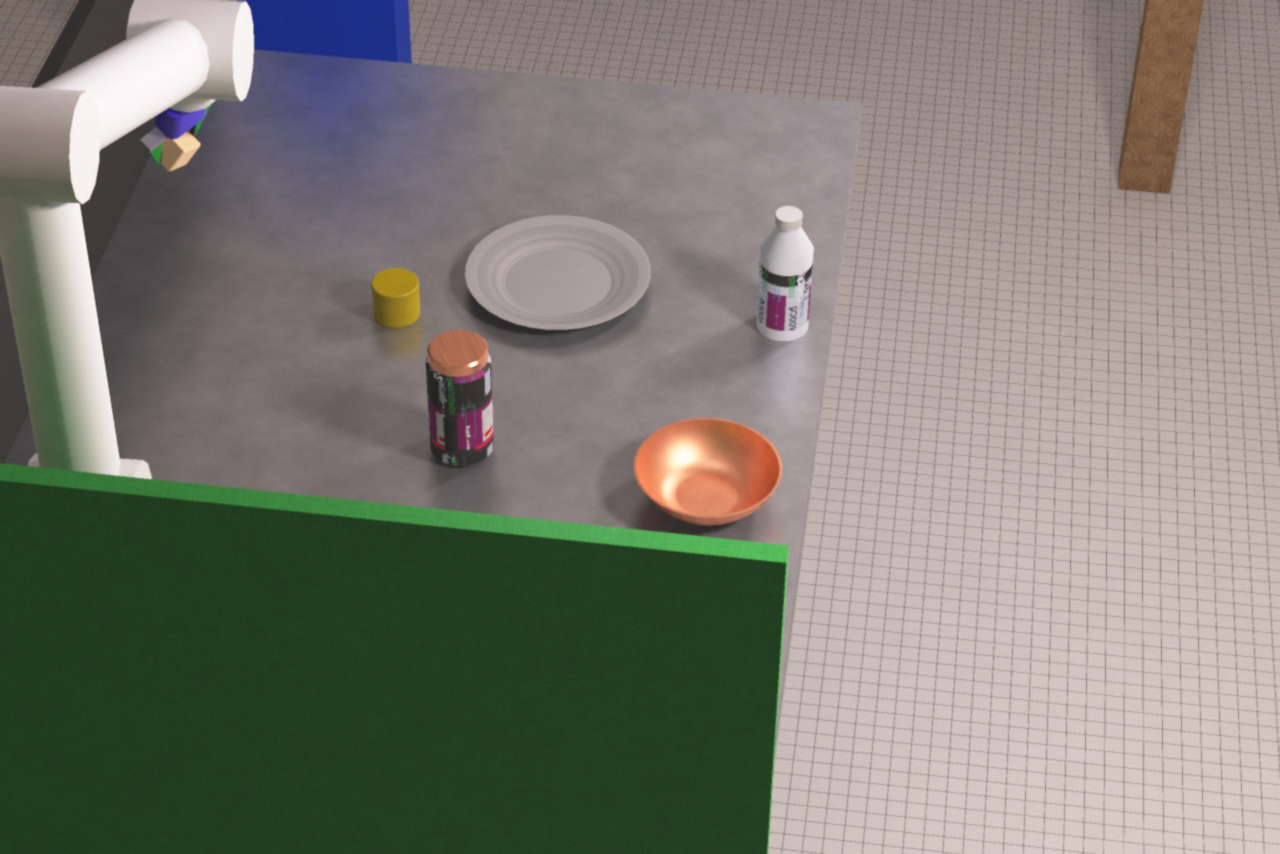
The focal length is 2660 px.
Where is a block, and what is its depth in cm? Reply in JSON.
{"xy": [178, 151], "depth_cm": 280.5}
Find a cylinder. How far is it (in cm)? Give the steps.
Location: (395, 297)
Endpoints: (394, 268), (397, 327)
Apparent span = sqrt((397 - 394)^2 + (327 - 268)^2) = 59 px
Physical span: about 6.9 cm
Depth = focal length * physical span / apparent span = 2660 * 6.9 / 59 = 311.1 cm
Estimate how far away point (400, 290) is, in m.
3.05
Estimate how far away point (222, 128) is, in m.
3.37
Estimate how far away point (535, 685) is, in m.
2.23
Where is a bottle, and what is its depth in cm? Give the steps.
Location: (785, 278)
Endpoints: (759, 272), (811, 274)
Apparent span = sqrt((811 - 759)^2 + (274 - 272)^2) = 52 px
Physical span: about 5.9 cm
Depth = focal length * physical span / apparent span = 2660 * 5.9 / 52 = 301.8 cm
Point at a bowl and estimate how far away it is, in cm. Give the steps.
Location: (707, 470)
Endpoints: (634, 471), (781, 471)
Apparent span = 781 - 634 = 147 px
Physical span: about 15.7 cm
Depth = focal length * physical span / apparent span = 2660 * 15.7 / 147 = 284.1 cm
